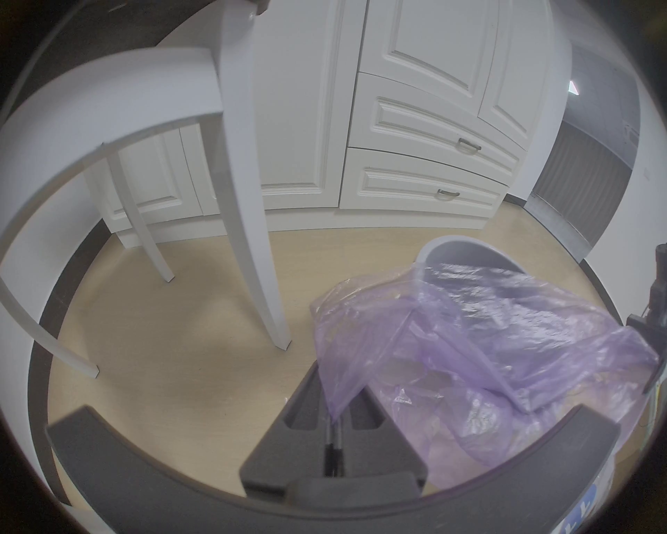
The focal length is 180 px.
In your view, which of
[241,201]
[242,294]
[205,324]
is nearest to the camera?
[241,201]

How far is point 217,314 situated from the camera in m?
0.343

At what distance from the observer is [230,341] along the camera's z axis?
0.308m

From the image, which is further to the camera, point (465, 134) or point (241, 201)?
point (465, 134)

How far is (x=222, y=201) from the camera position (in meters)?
0.110

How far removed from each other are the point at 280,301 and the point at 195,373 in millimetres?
243

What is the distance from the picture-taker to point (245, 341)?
31.4 centimetres

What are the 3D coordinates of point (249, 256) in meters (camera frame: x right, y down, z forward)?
(-0.070, -0.009, 0.143)

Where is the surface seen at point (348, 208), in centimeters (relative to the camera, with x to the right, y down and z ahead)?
(4.7, -18.1, 53.6)

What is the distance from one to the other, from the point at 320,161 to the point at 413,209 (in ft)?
1.199

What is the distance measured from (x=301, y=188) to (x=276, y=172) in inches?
3.16

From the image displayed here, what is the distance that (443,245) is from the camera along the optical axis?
0.197 metres

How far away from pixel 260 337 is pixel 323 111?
501 millimetres

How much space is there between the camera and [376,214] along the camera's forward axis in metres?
0.583

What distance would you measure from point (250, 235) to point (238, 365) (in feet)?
0.902

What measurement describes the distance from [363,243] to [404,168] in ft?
0.851

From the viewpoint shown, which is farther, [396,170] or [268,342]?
[396,170]

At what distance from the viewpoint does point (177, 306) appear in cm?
33.4

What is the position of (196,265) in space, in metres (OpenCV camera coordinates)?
(-0.379, -0.007, 0.426)

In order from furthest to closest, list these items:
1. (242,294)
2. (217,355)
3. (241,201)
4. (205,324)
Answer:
(242,294)
(205,324)
(217,355)
(241,201)

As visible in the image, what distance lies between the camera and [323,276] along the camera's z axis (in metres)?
0.450

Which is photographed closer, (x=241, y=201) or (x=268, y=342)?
(x=241, y=201)

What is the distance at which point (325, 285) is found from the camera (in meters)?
0.432
